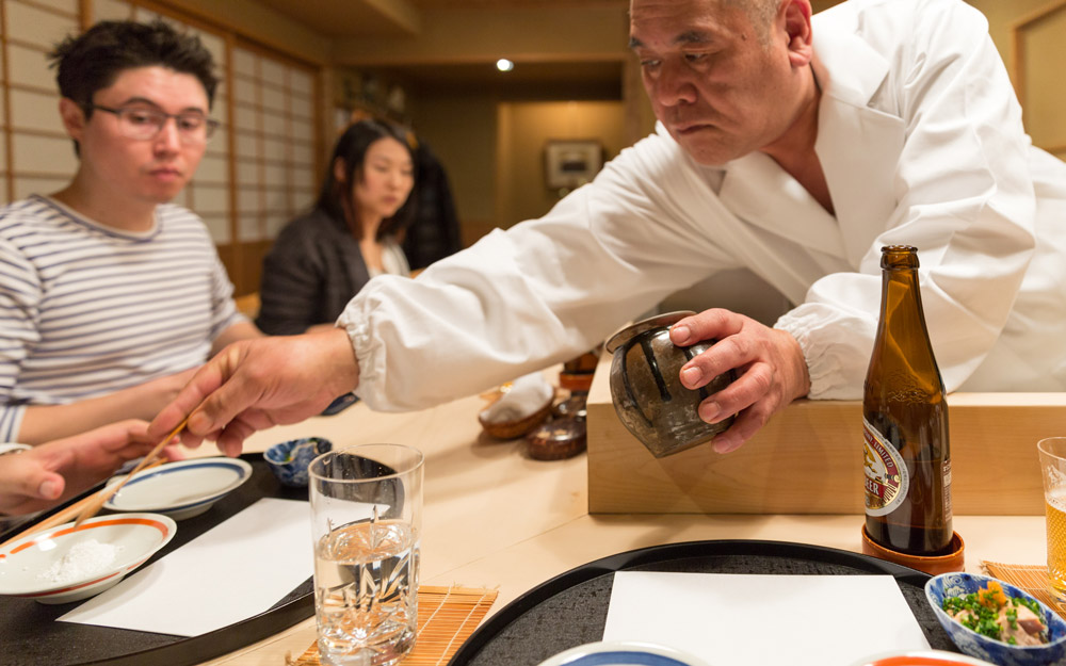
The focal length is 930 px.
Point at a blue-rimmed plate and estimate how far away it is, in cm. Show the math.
Location: (180, 487)
Endpoints: (105, 504), (251, 472)
Size in pixels = √((251 - 105)² + (504 - 472)²) = 149 px
Real size ≈ 13.9 cm
Depth = focal length × real size / size in pixels = 930 × 13.9 / 149 = 86.8 cm
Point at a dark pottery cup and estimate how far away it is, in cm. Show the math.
Location: (660, 387)
Endpoints: (635, 323), (683, 450)
Size in pixels = √((683 - 635)² + (450 - 323)²) = 136 px
Real size ≈ 10.3 cm
Depth = focal length × real size / size in pixels = 930 × 10.3 / 136 = 70.4 cm
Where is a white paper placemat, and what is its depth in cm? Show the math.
Location: (212, 574)
Endpoints: (59, 619), (310, 534)
Size in pixels = √((310 - 59)² + (619 - 534)²) = 265 px
Real size ≈ 19.9 cm
Depth = focal length × real size / size in pixels = 930 × 19.9 / 265 = 69.8 cm
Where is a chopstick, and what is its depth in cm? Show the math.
Location: (116, 487)
Endpoints: (74, 524), (188, 420)
Size in pixels = √((188 - 74)² + (524 - 420)²) = 154 px
Real size ≈ 12.4 cm
Depth = focal length × real size / size in pixels = 930 × 12.4 / 154 = 74.9 cm
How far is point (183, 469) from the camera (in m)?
0.901
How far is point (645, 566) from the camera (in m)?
0.700
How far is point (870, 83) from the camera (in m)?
0.943
